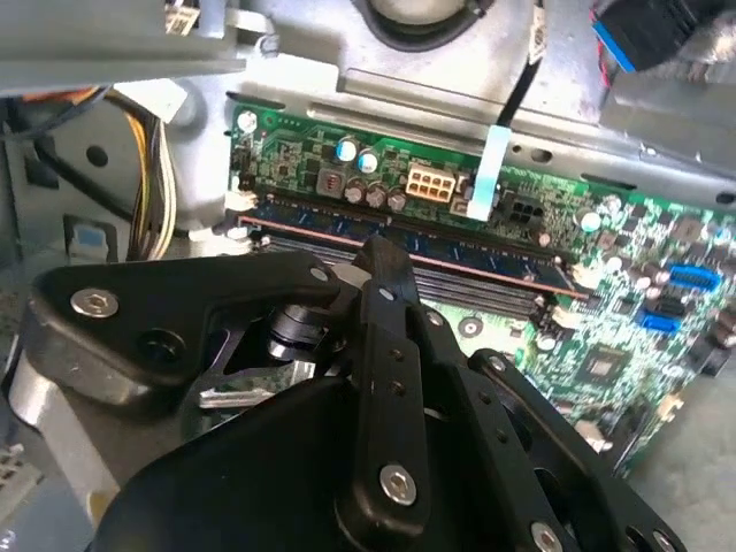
Order the spot at pixel column 321, row 419 and the ram at column 482, row 254 by distance to the camera: which is closest?
the spot at pixel column 321, row 419
Work out how far the spot at pixel column 513, row 432 is from the ram at column 482, row 254.
109 millimeters
Out of the spot at pixel column 265, row 102 and the spot at pixel column 52, row 263, which one is the farther away?
the spot at pixel column 52, row 263
Is the camera more than 30 millimeters away from the spot at pixel column 385, row 389?
yes
Which is farther out, the spot at pixel column 434, row 71 or the spot at pixel column 335, row 516?
the spot at pixel column 434, row 71
